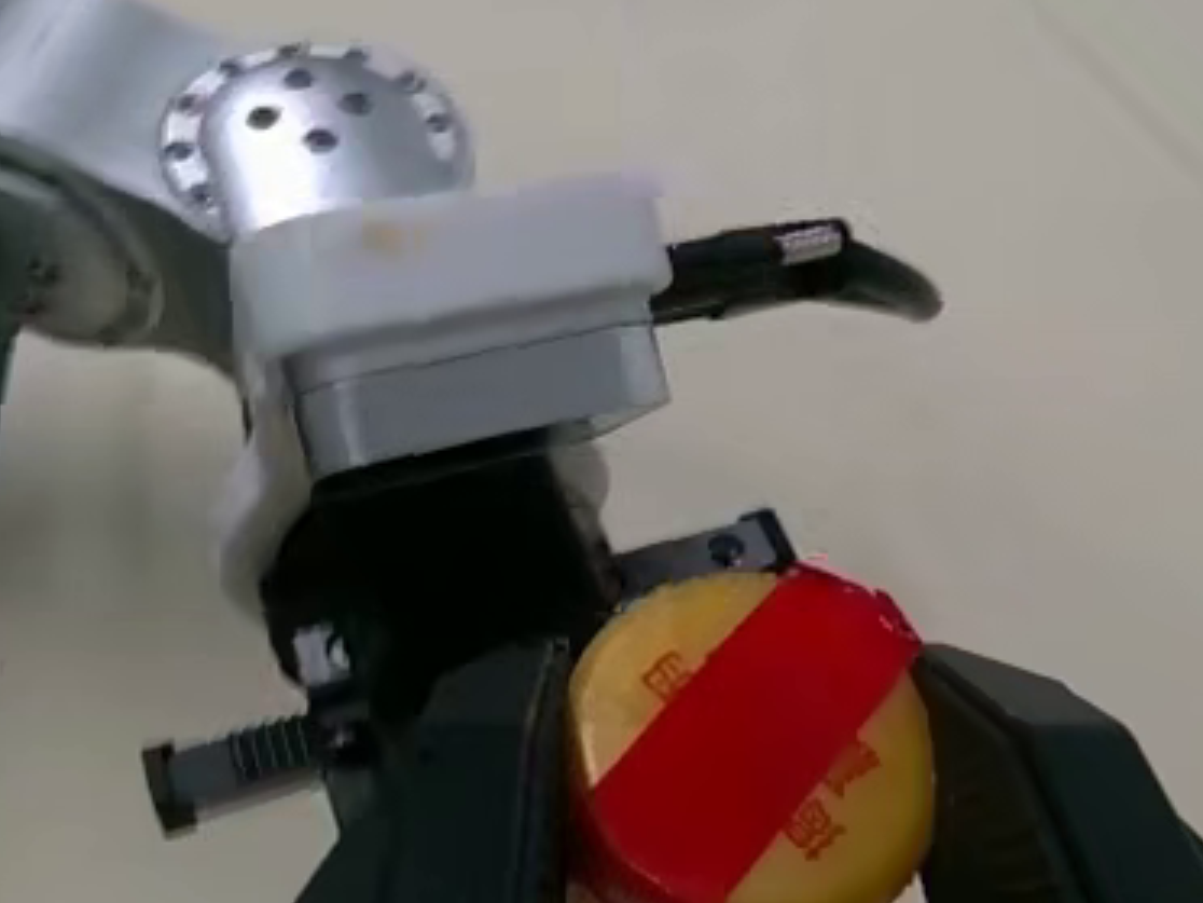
[INFO] the red label strip seen at 748,729 breadth: 11 millimeters
[INFO] camera range to the red label strip seen at 748,729: 85 millimeters
